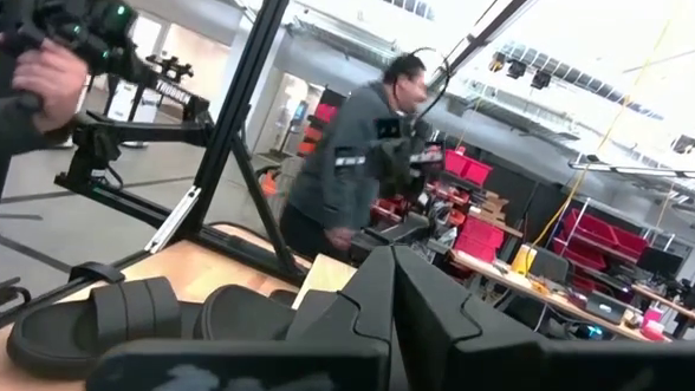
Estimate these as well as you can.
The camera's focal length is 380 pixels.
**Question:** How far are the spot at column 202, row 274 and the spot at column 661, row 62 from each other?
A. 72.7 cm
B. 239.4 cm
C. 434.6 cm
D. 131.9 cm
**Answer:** C. 434.6 cm

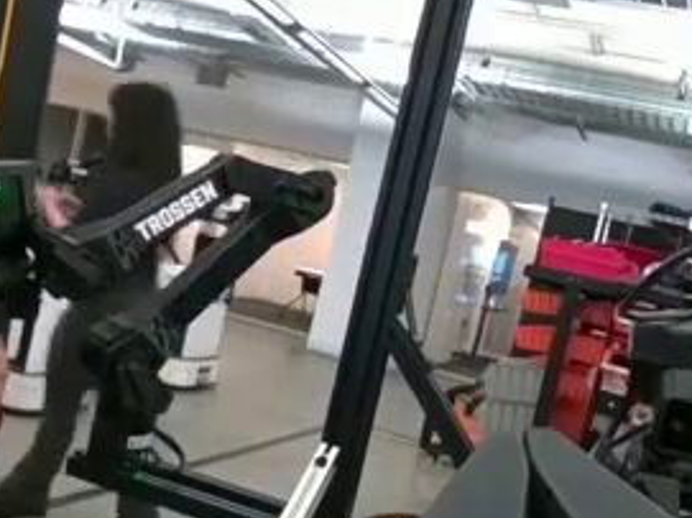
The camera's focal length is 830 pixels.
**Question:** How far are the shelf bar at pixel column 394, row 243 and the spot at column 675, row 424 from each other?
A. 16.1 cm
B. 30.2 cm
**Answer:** B. 30.2 cm

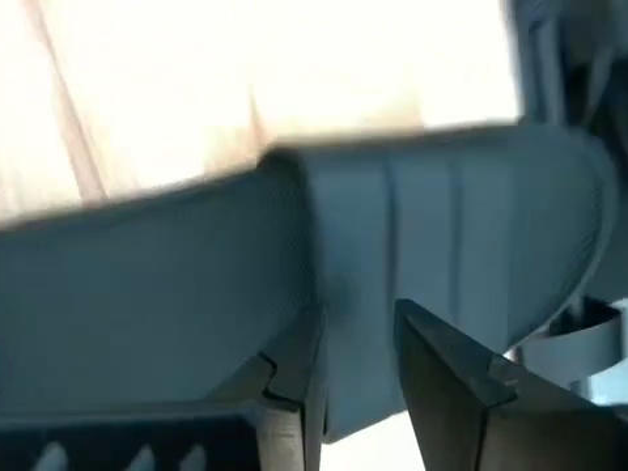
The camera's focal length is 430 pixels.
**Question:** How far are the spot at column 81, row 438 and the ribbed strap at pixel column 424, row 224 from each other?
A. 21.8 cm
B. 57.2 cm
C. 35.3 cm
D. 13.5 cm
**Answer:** D. 13.5 cm

